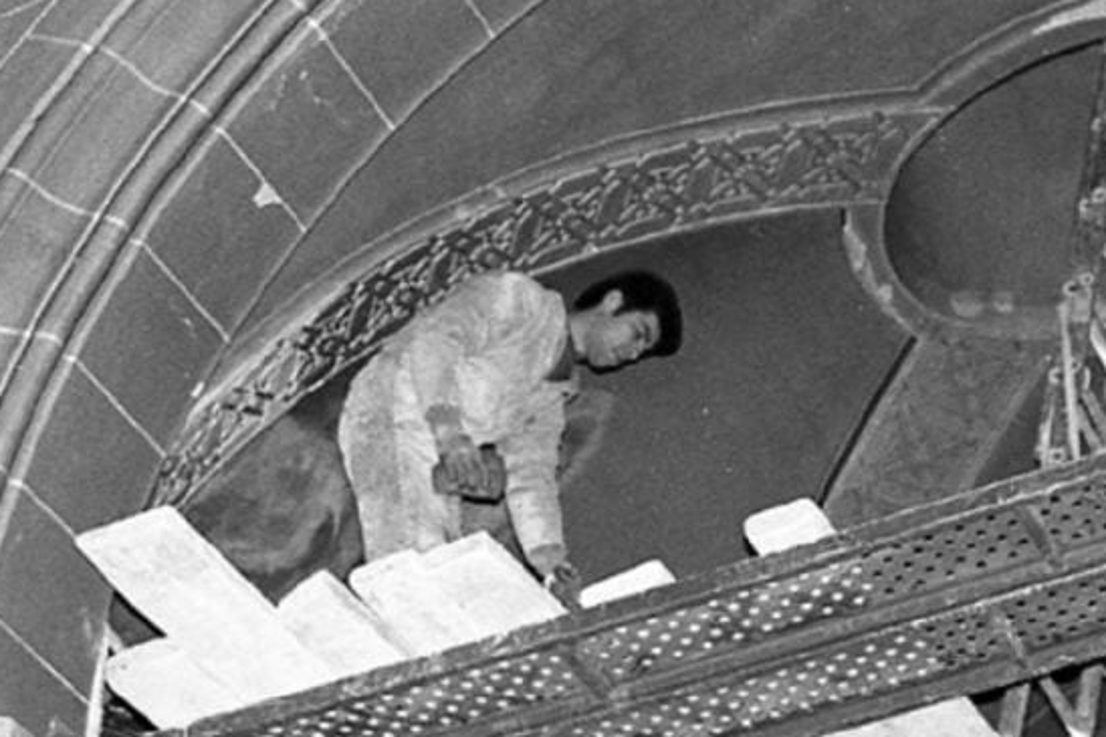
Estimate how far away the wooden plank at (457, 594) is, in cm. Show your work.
Endpoints: (350, 577), (563, 612)
True size ≈ 40.3 cm
Apparent size = √((563 - 350)² + (612 - 577)²) = 216 px
Focal length ≈ 3090 px
Depth = focal length × true size / apparent size = 3090 × 40.3 / 216 = 576.5 cm
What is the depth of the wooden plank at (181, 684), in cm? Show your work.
Endpoints: (105, 663), (240, 703)
True size ≈ 26.9 cm
Apparent size = √((240 - 105)² + (703 - 663)²) = 141 px
Depth = focal length × true size / apparent size = 3090 × 26.9 / 141 = 589.5 cm
